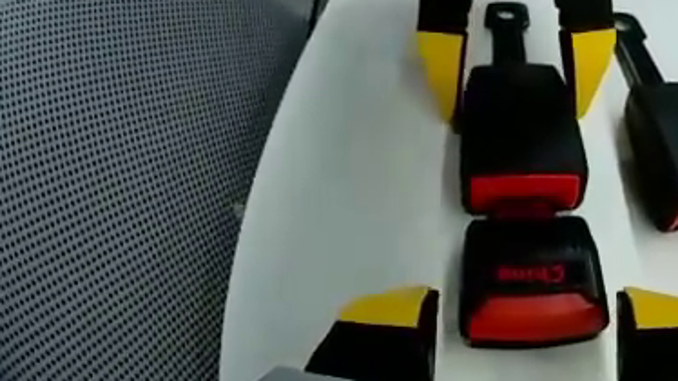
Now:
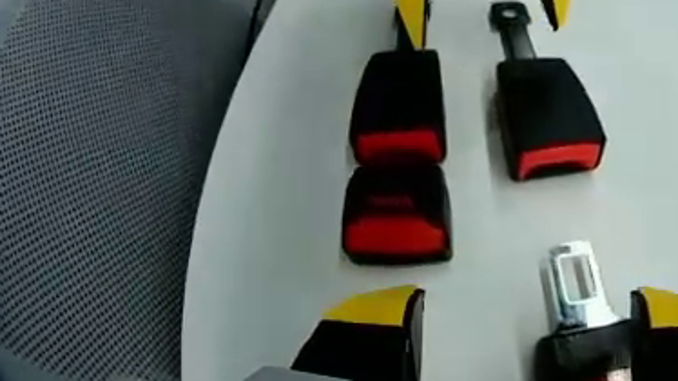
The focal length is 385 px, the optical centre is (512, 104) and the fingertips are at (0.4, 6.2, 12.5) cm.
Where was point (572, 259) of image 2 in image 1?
out of view
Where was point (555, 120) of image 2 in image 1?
out of view
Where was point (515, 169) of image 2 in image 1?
[666, 218]
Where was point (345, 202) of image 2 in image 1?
[464, 271]
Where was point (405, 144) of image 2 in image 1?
[533, 190]
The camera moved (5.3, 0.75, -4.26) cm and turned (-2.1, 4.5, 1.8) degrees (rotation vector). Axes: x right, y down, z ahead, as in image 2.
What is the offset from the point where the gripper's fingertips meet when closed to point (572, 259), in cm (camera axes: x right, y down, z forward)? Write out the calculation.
In image 1: out of view, so can't triangulate
Depth ~ 17.4 cm
Right of the camera ~ 2.9 cm
Down from the camera ~ 7.5 cm
From the fingertips = (right, down, depth) - fingertips = (2.9, 7.5, 17.4) - (0.4, 6.2, 12.5) = (2.5, 1.3, 4.9) cm
Between the fingers? no
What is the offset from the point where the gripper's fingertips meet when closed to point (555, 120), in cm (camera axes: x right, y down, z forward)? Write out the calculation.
In image 1: out of view, so can't triangulate
Depth ~ 19.8 cm
Right of the camera = (x - centre x) * depth / focal length = (555 - 512) * 19.8 / 385 = 2.2 cm
Down from the camera = (y - centre y) * depth / focal length = (120 - 104) * 19.8 / 385 = 0.8 cm
From the fingertips = (right, down, depth) - fingertips = (2.2, 0.8, 19.8) - (0.4, 6.2, 12.5) = (1.8, -5.4, 7.3) cm
Between the fingers? no
